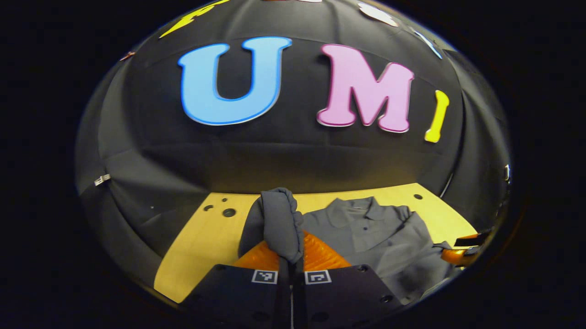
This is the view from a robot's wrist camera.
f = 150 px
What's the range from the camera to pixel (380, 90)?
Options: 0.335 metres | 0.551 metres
0.335 metres
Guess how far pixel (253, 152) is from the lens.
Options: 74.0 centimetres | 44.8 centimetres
44.8 centimetres
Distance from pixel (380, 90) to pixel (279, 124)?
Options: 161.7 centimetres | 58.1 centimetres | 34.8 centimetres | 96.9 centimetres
34.8 centimetres
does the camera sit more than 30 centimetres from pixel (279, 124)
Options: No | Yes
Yes
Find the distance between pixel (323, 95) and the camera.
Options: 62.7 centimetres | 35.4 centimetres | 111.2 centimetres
35.4 centimetres
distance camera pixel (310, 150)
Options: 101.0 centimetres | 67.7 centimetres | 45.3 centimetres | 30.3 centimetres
45.3 centimetres
